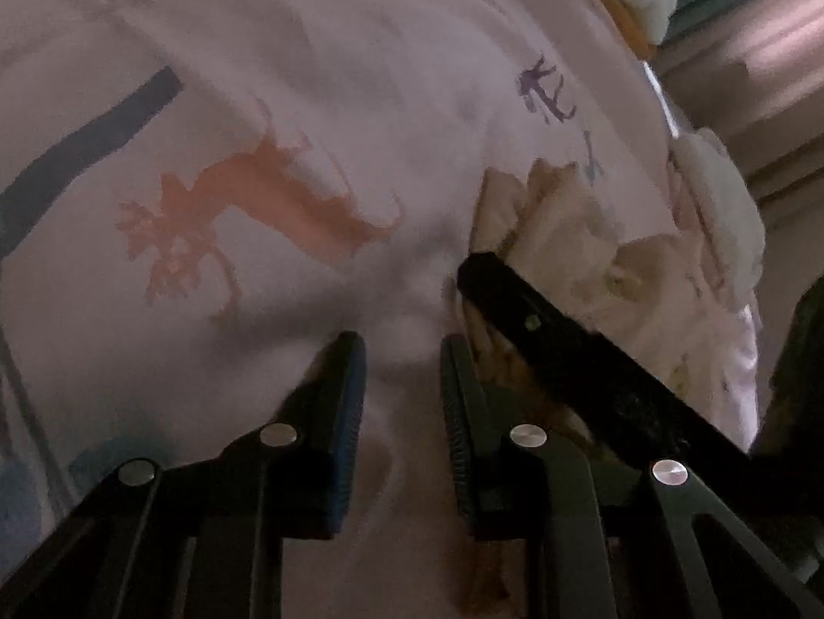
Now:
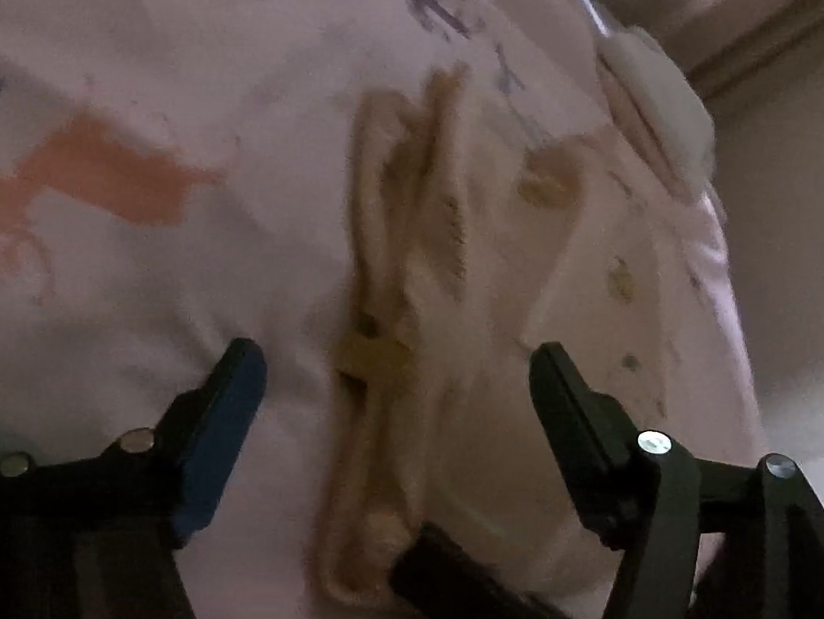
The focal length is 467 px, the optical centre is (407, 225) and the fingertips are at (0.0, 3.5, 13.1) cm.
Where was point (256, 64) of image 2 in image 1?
[400, 119]
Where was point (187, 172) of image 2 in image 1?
[360, 224]
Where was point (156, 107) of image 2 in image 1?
[326, 150]
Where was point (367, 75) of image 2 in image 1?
[490, 149]
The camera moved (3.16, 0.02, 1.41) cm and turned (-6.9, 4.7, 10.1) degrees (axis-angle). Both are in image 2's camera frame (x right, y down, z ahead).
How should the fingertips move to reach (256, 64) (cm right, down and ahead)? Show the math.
Match in image 1: (400, 119)
Lens distortion: too large to triangulate
Estimated depth ≈ 15.5 cm
Right of the camera ≈ -5.4 cm
Down from the camera ≈ -5.8 cm
Offset = (right, down, depth) - fingertips = (-5.4, -5.8, 15.5) - (0.0, 3.5, 13.1) = (-5.4, -9.3, 2.4) cm
Would the fingertips close on that exact spot? no
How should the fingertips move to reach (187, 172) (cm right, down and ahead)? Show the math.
Match in image 1: (360, 224)
Lens distortion: too large to triangulate
Estimated depth ≈ 11.3 cm
Right of the camera ≈ -5.8 cm
Down from the camera ≈ -1.4 cm
Offset = (right, down, depth) - fingertips = (-5.8, -1.4, 11.3) - (0.0, 3.5, 13.1) = (-5.8, -4.9, -1.8) cm
Would the fingertips close on that exact spot? no
